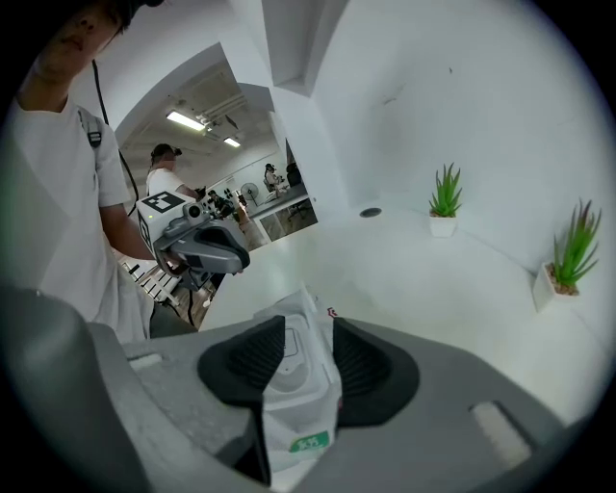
- Say the depth of the spot at pixel <206, 144>.
1. 3.2 ft
2. 11.3 ft
3. 6.0 ft
- 2
- Which object lies further away from the lens, the spot at pixel <273, 276> or the spot at pixel <252, 175>?
1. the spot at pixel <273, 276>
2. the spot at pixel <252, 175>
- 2
- The spot at pixel <374, 311> closer than the spot at pixel <383, 359>?
1. No
2. Yes
- 1
- Does the spot at pixel <252, 128> sit beyond the 5 ft mark from the camera?
1. Yes
2. No
- 1
- How far off is the spot at pixel <258, 243> from whoever took this picture?
1. 4.4 ft
2. 9.1 ft
- 2
- Not the pixel distance, the real one: how far is the spot at pixel <206, 144> from the spot at pixel <252, 128>?
1. 21.3 ft
2. 10.4 ft
3. 43.5 ft
4. 5.1 ft
- 4
